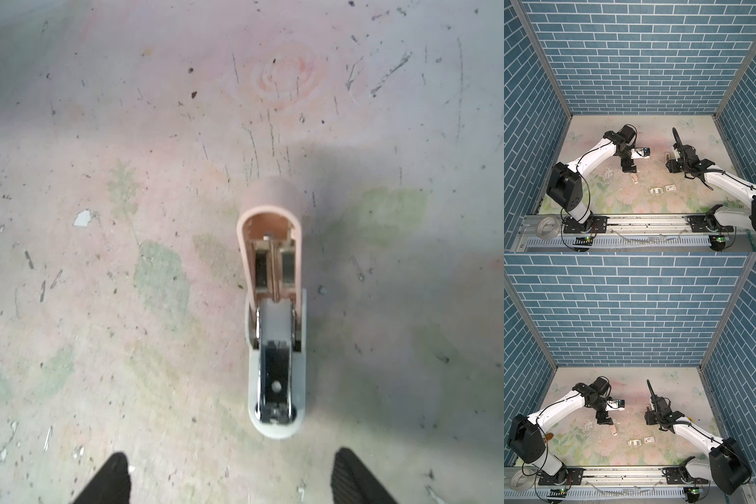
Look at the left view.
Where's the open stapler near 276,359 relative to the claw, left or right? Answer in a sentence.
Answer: To reach the open stapler near 276,359, the hand has to go right.
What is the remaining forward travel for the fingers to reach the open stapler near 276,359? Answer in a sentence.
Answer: Moving straight along its axis, the tool tip reaches the level of the open stapler near 276,359 after 58 mm.
